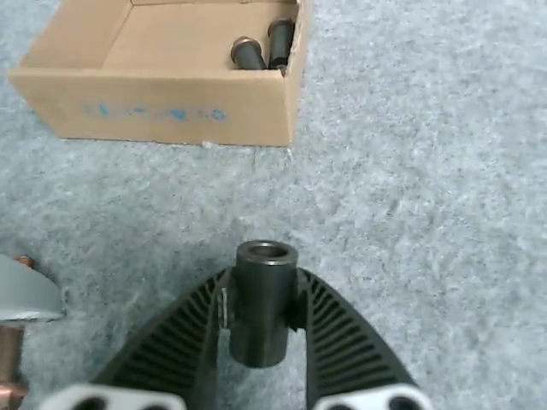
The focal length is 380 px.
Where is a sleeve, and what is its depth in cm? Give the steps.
Position in the image: (263, 308)
Edge pixels: (262, 240), (262, 367)
Size in the image = 367 - 240 = 127 px
Real size ≈ 4.1 cm
Depth = focal length × real size / size in the image = 380 × 4.1 / 127 = 12.3 cm
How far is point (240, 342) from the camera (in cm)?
12.5
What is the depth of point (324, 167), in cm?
21.3
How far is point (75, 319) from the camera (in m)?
0.181
